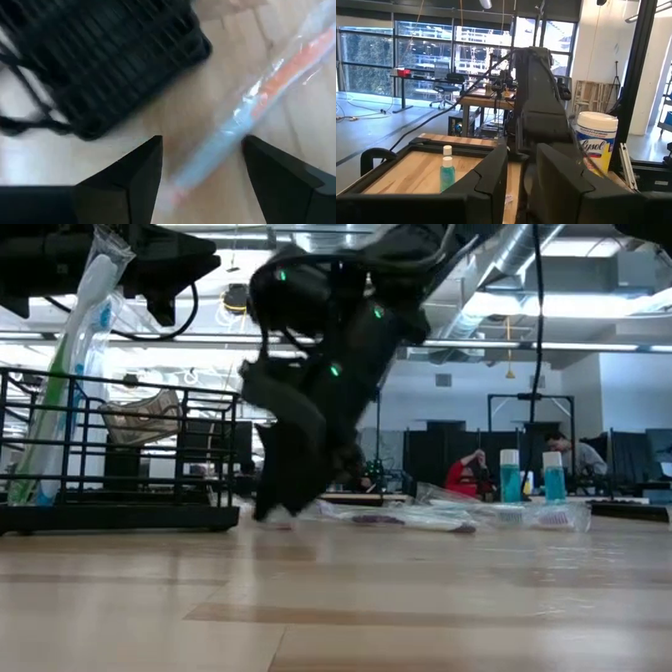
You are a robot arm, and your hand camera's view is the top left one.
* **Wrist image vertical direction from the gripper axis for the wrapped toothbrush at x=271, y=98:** Up
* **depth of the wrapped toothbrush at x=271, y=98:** 11.0 centimetres
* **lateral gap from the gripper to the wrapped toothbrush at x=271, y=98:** Right by 3.6 centimetres
